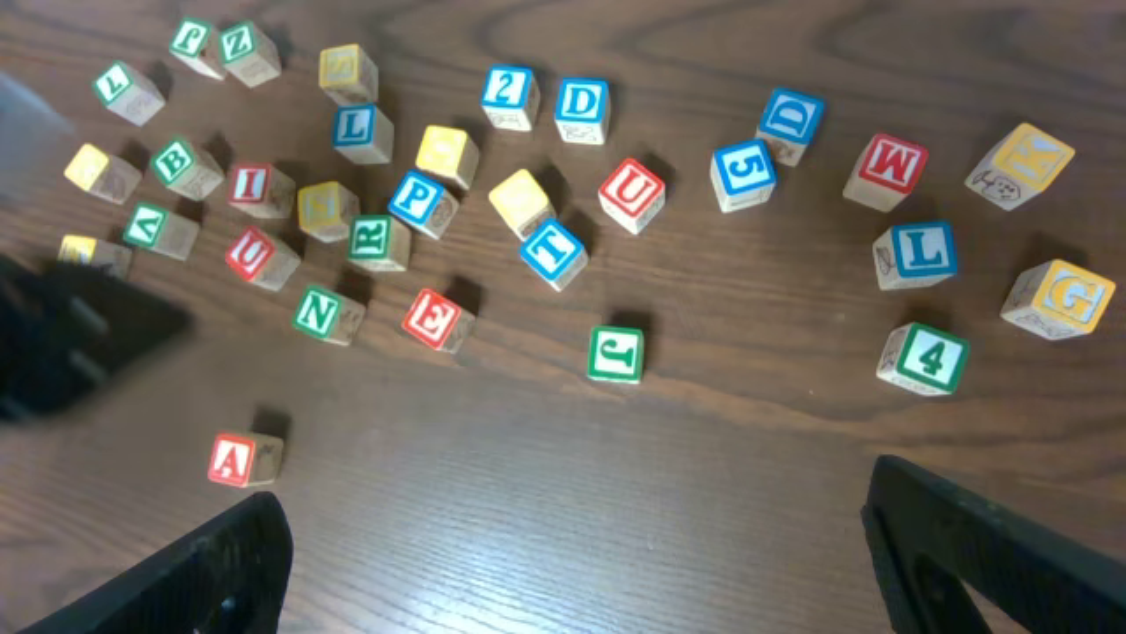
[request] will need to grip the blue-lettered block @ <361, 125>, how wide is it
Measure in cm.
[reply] About 4.0 centimeters.
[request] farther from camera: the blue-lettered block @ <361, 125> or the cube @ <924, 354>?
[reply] It's the blue-lettered block.
